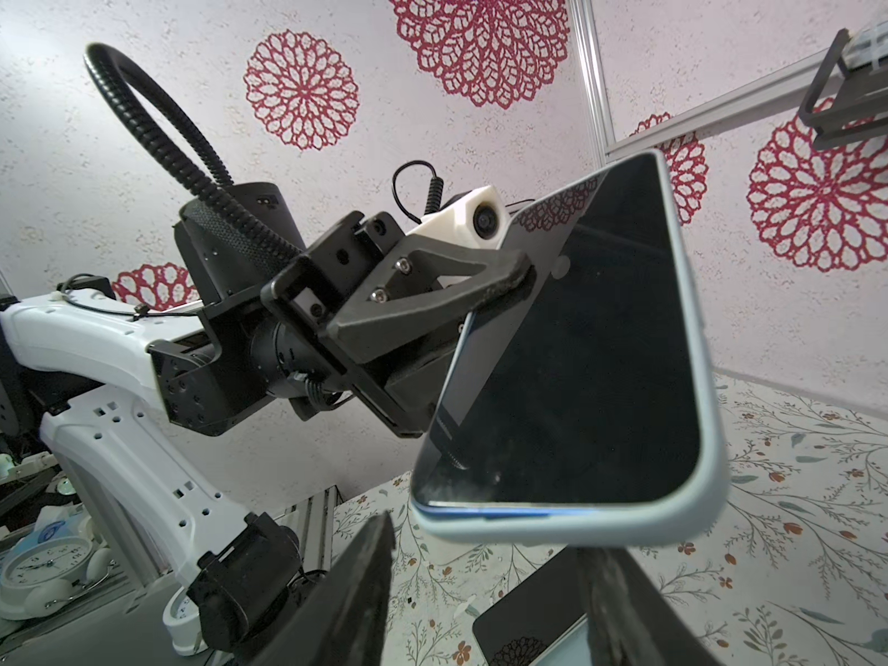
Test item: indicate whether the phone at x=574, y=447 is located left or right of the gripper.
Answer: It's right for the phone at x=574, y=447.
